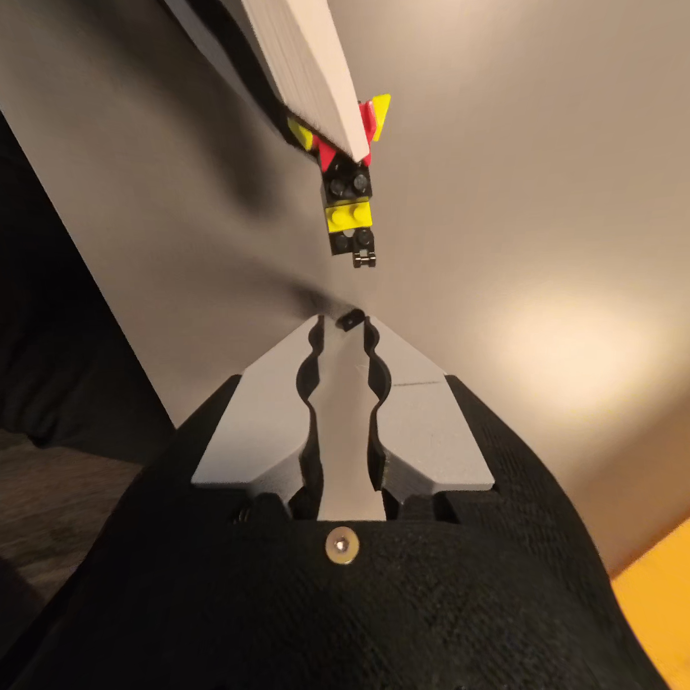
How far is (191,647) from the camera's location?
0.040 meters

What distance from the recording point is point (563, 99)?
0.432ft

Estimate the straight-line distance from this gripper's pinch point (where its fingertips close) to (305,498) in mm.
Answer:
124

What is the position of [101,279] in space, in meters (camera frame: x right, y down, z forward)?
(-0.123, -0.033, 0.146)

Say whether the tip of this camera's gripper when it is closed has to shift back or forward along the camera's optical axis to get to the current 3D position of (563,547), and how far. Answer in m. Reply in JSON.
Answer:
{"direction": "back", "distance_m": 0.100}

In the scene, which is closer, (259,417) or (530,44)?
(259,417)

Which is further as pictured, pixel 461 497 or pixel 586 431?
pixel 586 431

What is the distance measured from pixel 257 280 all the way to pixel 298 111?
84 mm

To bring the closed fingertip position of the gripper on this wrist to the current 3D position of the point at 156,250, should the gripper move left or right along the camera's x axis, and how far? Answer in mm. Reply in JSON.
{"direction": "left", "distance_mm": 93}

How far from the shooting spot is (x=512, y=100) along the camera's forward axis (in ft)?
0.430

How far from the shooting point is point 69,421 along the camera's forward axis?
259mm

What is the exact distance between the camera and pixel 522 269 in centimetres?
15.5

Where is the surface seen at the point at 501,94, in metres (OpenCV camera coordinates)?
(0.070, -0.113, 0.130)

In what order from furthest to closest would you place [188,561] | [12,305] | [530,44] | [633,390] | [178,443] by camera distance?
[12,305]
[633,390]
[530,44]
[178,443]
[188,561]

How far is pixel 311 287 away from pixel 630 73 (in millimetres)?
173

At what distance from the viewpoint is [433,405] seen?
8.4cm

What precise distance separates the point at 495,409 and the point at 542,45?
17.9 cm

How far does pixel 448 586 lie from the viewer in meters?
0.045

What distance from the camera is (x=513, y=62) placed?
127 mm

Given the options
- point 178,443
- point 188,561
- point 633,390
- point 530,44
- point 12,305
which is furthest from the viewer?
point 12,305

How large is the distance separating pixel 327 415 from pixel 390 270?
0.304 ft

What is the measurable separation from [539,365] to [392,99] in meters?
0.160

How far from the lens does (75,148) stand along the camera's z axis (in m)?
0.128

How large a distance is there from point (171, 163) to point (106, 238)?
49 millimetres

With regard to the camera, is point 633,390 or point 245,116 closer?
point 245,116

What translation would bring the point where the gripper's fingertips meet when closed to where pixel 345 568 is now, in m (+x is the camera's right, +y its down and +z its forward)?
(0.000, 0.050, -0.106)

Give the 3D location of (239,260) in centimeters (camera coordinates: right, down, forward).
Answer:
(-5.3, -4.3, 14.7)
